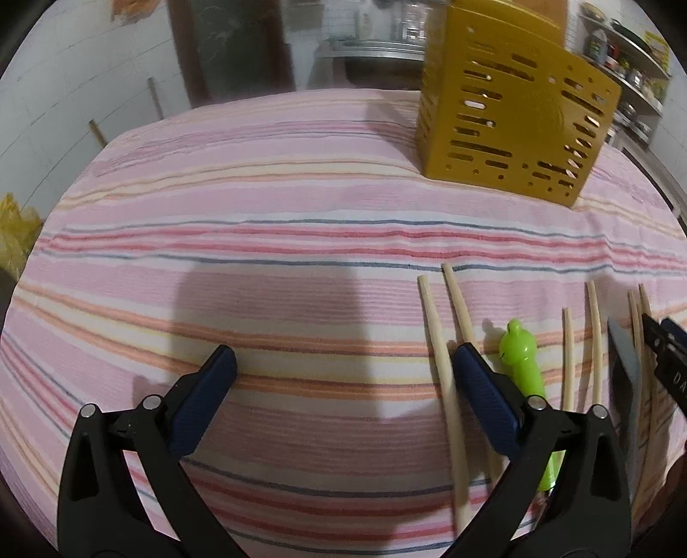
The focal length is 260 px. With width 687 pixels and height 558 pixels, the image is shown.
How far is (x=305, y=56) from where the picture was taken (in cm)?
103.4

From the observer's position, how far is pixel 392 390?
0.100 m

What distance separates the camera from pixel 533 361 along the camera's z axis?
8.9cm

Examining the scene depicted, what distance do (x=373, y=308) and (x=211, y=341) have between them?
0.078 meters

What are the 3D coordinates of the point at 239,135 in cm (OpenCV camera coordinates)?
(-10.4, -13.9, 22.5)

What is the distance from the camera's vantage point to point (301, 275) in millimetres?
132

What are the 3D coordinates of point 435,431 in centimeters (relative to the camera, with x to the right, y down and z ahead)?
(3.7, 6.3, 8.8)

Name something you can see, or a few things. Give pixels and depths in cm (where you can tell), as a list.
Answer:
- green frog-headed utensil [521, 360]: 9.1 cm
- grey spatula blade [624, 365]
- yellow slotted utensil holder [510, 125]: 13.3 cm

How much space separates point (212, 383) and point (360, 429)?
2.31 inches

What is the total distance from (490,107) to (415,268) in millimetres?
120

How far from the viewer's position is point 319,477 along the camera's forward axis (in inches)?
3.11

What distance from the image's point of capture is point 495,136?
143mm

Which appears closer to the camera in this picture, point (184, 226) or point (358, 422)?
point (358, 422)

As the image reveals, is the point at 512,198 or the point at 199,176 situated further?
the point at 199,176

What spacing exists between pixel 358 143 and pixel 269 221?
0.361 feet

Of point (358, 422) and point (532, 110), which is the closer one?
point (358, 422)

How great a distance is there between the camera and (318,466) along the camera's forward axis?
0.082 m

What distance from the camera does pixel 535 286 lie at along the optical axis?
12.2 cm
